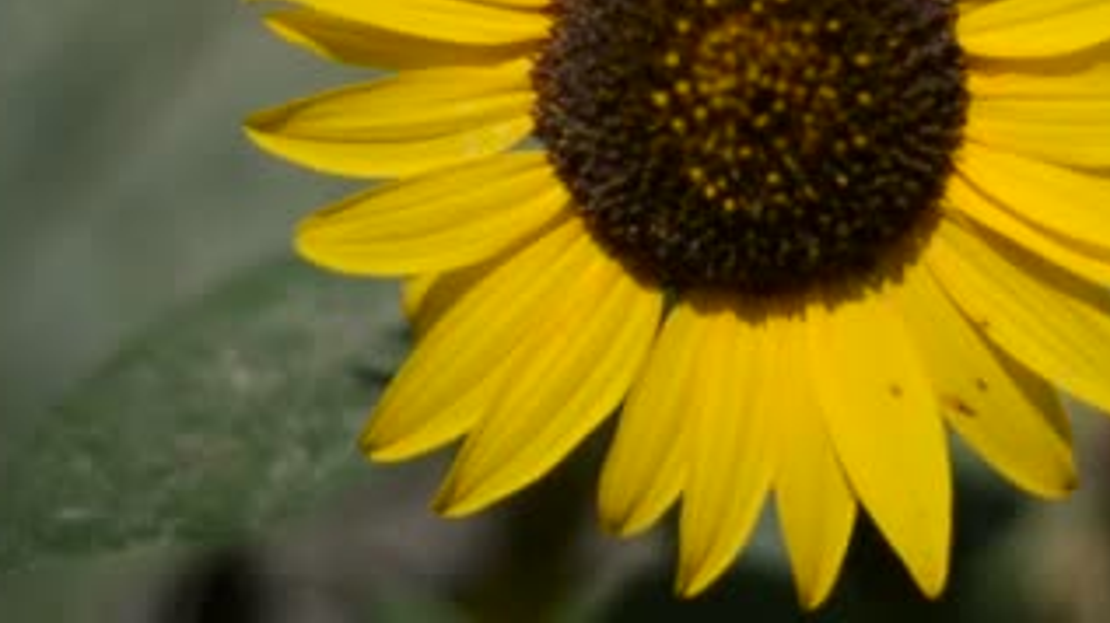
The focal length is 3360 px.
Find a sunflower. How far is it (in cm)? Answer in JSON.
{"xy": [768, 78], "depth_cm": 33.0}
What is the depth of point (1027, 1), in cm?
32.2
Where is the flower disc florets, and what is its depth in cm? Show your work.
Position in the image: (751, 85)
Opposite edges: (551, 5), (950, 166)
Span in the image = √((950 - 551)² + (166 - 5)²) = 430 px
Actual span ≈ 4.2 cm
Depth = focal length × actual span / span in the image = 3360 × 4.2 / 430 = 32.8 cm
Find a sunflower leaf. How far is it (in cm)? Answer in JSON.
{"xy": [190, 432], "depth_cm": 33.6}
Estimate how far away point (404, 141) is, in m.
0.325
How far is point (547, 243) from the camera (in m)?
0.329
